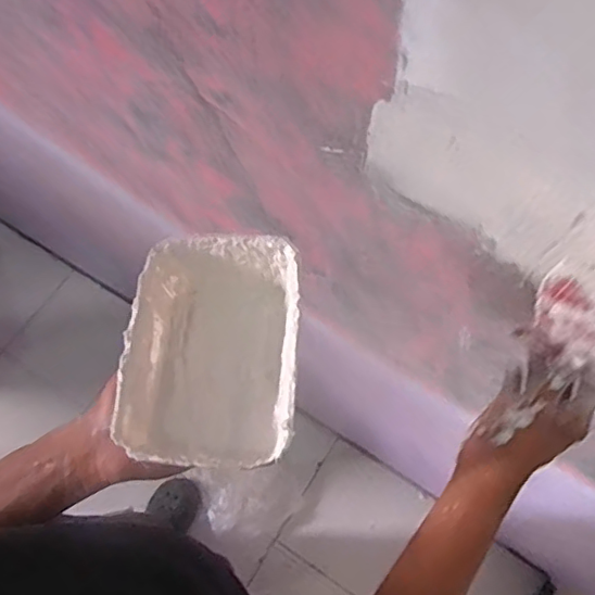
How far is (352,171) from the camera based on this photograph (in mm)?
522

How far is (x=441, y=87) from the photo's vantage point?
388mm

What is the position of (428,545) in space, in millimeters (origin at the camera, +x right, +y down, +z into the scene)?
(104, 197, 487)

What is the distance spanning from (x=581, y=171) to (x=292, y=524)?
1397 mm

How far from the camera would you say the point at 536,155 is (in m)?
0.389

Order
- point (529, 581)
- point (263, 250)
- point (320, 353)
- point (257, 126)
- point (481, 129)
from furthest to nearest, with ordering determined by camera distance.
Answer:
1. point (529, 581)
2. point (320, 353)
3. point (257, 126)
4. point (263, 250)
5. point (481, 129)

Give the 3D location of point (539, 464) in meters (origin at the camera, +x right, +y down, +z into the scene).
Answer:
(0.195, 0.134, 0.494)

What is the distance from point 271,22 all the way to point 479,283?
11.20 inches

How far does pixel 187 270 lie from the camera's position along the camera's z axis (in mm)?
497

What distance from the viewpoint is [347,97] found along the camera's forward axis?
452 millimetres

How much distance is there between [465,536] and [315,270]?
0.370 metres

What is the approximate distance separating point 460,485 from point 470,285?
0.178m

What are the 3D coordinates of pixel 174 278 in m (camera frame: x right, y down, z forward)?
(-0.099, -0.015, 0.490)

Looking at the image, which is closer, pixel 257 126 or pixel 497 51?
pixel 497 51

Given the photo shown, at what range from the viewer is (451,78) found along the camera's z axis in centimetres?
37.8

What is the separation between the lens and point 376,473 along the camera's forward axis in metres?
1.602

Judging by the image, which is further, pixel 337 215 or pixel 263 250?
pixel 337 215

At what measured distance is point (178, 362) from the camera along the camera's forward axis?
0.465m

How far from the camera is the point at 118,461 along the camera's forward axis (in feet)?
1.428

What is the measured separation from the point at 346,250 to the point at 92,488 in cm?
35.4

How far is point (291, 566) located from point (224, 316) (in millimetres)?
1247

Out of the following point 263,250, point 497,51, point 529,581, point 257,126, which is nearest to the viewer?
point 497,51

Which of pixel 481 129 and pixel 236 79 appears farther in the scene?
pixel 236 79
